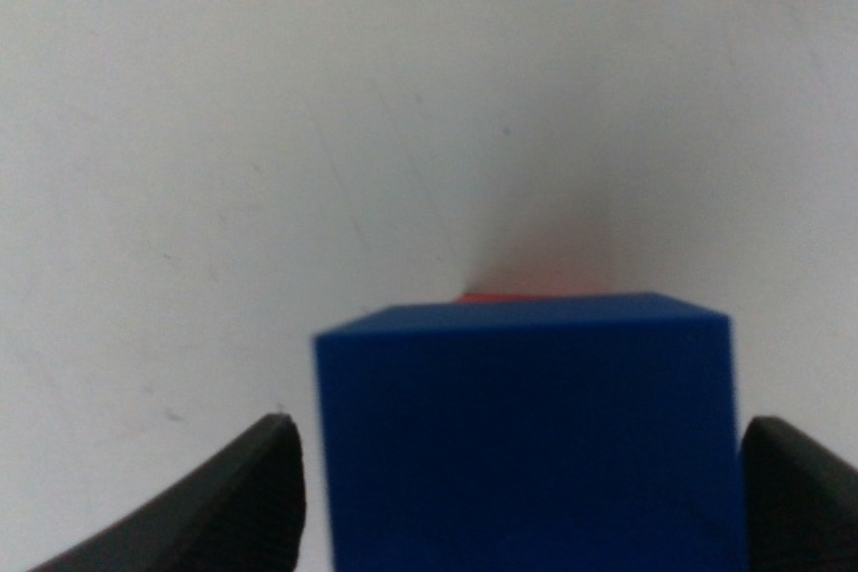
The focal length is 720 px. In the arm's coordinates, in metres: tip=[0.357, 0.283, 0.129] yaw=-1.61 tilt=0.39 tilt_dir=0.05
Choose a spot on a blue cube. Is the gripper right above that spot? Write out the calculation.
Blue cube: pixel (531, 429)
Spot straight below the gripper: (507, 483)
Error right in the image ≈ 0.005 m
Error up in the image ≈ 0.009 m
Image right, in the arm's axes = (cos(yaw), sin(yaw)) = (cos(-1.61), sin(-1.61)) = (-0.039, -0.999)
Image up, in the arm's axes = (-sin(yaw), cos(yaw)) = (0.999, -0.039)
Move = error right × image right + error up × image up = 0.005 × (-0.039, -0.999) + 0.009 × (0.999, -0.039) = (0.009, -0.005) m
New position = tip + move = (0.357, 0.283) + (0.009, -0.005) = (0.366, 0.278) m
Distance to move = √(0.009² + (-0.005)²) = 0.010 m
Lined up (within 0.02 m)? 0.010 < 0.02, so yes
